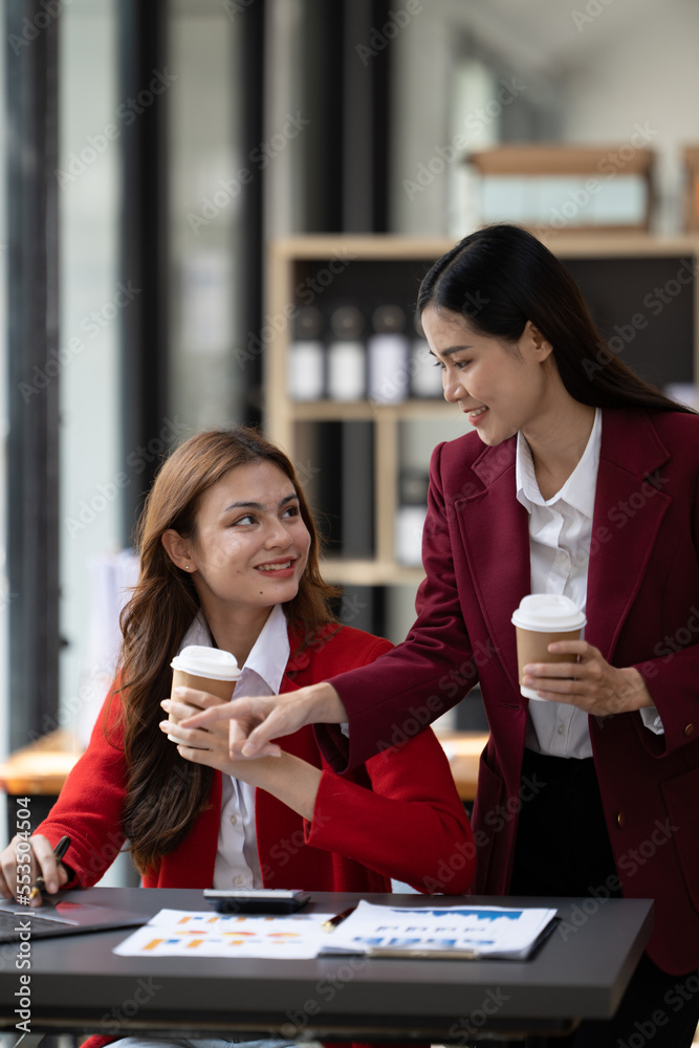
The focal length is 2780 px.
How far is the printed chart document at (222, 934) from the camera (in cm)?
342.8
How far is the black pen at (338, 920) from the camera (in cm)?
347.8
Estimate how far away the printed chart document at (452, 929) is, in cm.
340.8
